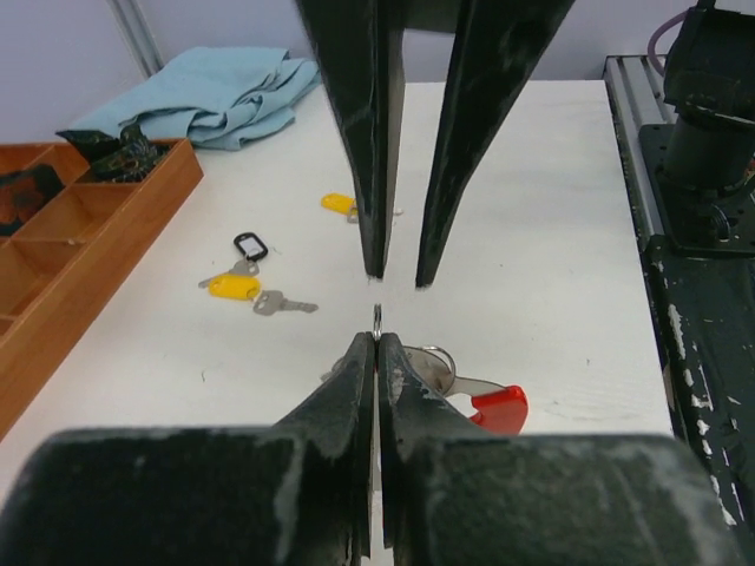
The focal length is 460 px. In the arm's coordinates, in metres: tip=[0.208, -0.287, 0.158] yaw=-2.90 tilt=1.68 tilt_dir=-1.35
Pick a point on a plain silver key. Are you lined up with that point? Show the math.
Plain silver key: at (271, 301)
Where the gripper would land if it went straight down: (423, 508)
Error right in the image ≈ -0.112 m
Error up in the image ≈ 0.166 m
Image right, in the arm's axes = (cos(yaw), sin(yaw)) = (cos(-2.90), sin(-2.90)) = (-0.971, -0.239)
Image up, in the arm's axes = (-sin(yaw), cos(yaw)) = (0.239, -0.971)
Move = error right × image right + error up × image up = -0.112 × (-0.971, -0.239) + 0.166 × (0.239, -0.971) = (0.148, -0.134) m
Target = tip + move = (0.208, -0.287) + (0.148, -0.134) = (0.356, -0.421) m
Length of the move = √(0.148² + (-0.134)²) = 0.200 m
Lined up (within 0.02 m)? 0.200 ≥ 0.02, so no
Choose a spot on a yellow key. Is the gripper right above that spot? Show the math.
Yellow key: at (229, 285)
Where the gripper would land if it went straight down: (423, 508)
Error right in the image ≈ -0.151 m
Error up in the image ≈ 0.186 m
Image right, in the arm's axes = (cos(yaw), sin(yaw)) = (cos(-2.90), sin(-2.90)) = (-0.971, -0.239)
Image up, in the arm's axes = (-sin(yaw), cos(yaw)) = (0.239, -0.971)
Move = error right × image right + error up × image up = -0.151 × (-0.971, -0.239) + 0.186 × (0.239, -0.971) = (0.191, -0.145) m
Target = tip + move = (0.208, -0.287) + (0.191, -0.145) = (0.399, -0.432) m
Length of the move = √(0.191² + (-0.145)²) = 0.240 m
Lined up (within 0.02 m)? 0.240 ≥ 0.02, so no
